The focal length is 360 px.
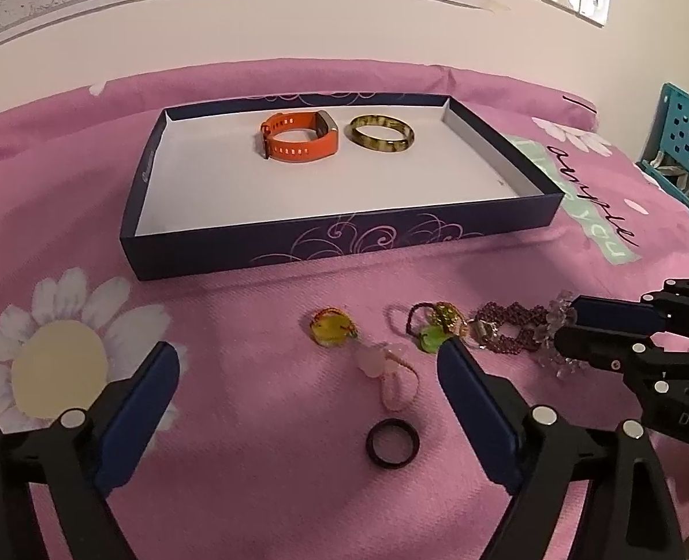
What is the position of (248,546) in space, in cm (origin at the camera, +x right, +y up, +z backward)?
(-3.2, -10.0, -10.0)

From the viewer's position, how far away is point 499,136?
11.30 inches

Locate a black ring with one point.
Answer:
[392, 442]

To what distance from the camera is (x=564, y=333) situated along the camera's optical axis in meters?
0.156

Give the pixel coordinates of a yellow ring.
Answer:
[331,329]

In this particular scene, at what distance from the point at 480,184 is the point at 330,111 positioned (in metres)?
0.156

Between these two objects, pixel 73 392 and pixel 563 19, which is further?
pixel 563 19

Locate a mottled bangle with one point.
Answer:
(382, 133)

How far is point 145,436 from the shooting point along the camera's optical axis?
0.252 feet

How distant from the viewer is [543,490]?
0.051 meters

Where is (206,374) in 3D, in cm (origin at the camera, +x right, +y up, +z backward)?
(-6.1, -4.4, -14.7)

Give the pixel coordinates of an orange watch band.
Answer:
(300, 143)

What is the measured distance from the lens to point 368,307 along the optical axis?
0.183 metres

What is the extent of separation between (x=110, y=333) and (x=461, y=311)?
0.185 metres

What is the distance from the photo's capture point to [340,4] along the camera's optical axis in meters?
0.317

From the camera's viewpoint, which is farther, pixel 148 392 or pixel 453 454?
pixel 453 454

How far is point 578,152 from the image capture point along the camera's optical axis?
372 millimetres

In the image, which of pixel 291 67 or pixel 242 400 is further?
pixel 291 67

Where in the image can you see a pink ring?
[394, 377]

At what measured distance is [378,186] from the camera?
25.6cm

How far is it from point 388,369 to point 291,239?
82 millimetres

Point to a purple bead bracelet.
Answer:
[506, 331]

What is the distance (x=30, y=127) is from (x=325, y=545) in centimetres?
49.7
